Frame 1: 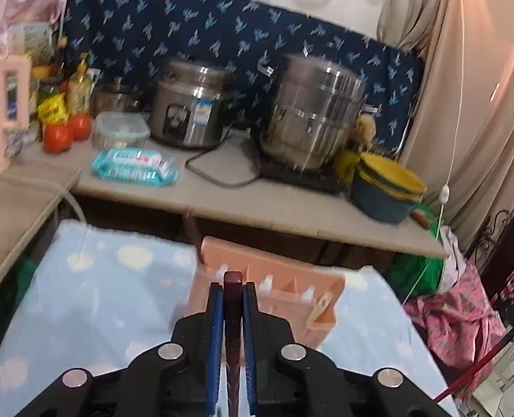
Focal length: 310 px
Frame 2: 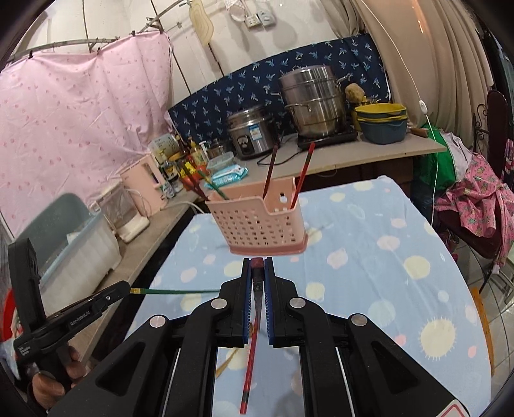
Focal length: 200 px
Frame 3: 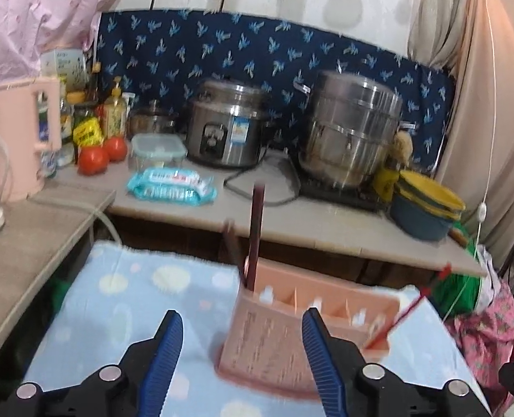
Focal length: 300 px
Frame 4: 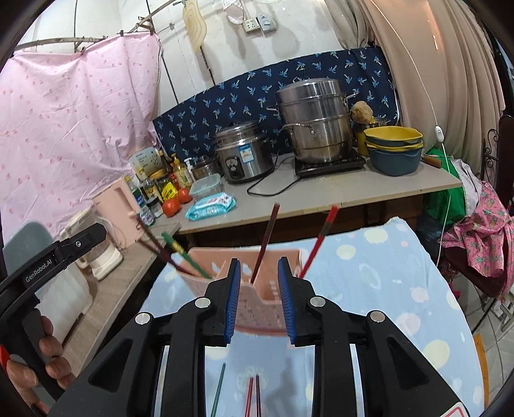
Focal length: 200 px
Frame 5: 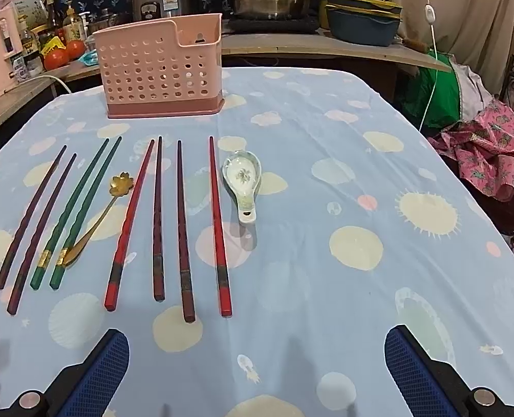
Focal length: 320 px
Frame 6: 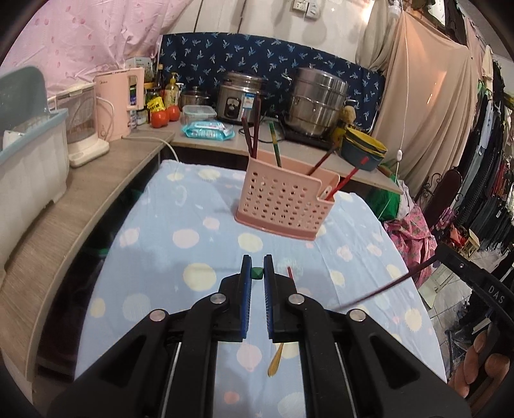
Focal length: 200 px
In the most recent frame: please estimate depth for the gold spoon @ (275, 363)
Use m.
About 0.209 m from the camera.
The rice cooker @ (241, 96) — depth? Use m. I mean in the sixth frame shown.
0.812 m, roughly.
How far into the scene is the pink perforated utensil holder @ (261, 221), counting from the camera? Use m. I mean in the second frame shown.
Around 0.386 m.
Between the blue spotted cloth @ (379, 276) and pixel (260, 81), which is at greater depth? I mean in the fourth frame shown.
Pixel (260, 81) is the farther one.
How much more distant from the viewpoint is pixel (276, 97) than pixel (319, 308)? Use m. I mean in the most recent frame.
About 1.022 m further away.
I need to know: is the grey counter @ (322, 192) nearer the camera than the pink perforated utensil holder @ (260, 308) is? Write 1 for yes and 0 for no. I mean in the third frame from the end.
0
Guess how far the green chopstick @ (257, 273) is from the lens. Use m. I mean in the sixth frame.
Roughly 0.122 m from the viewpoint.
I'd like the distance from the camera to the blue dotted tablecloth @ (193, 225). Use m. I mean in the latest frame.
Its depth is about 0.374 m.
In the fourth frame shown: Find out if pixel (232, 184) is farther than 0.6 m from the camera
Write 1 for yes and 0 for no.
1
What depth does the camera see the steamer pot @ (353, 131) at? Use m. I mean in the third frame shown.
Roughly 0.757 m from the viewpoint.
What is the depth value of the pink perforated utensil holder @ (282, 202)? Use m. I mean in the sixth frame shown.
That's 0.375 m.
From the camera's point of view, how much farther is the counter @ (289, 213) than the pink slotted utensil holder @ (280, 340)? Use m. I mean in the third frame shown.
The counter @ (289, 213) sits 0.453 m further back.
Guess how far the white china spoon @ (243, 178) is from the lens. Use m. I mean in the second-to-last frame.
It's 0.310 m away.
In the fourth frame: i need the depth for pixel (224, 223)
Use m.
Somewhere near 0.647 m.
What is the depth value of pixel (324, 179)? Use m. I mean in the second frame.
About 0.756 m from the camera.
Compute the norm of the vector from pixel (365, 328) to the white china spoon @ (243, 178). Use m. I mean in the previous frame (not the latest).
Around 0.182 m.
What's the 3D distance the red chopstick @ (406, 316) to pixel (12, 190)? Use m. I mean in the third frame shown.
0.702 m
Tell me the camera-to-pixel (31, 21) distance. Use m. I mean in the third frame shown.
0.548 m from the camera.
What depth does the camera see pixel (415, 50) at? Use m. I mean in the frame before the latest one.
Roughly 0.839 m from the viewpoint.
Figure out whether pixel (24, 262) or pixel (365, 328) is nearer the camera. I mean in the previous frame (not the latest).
Going with pixel (365, 328).
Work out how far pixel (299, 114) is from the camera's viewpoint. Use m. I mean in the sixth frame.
About 0.824 m from the camera.
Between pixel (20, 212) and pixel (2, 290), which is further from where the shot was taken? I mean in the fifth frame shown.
Pixel (20, 212), it's more distant.
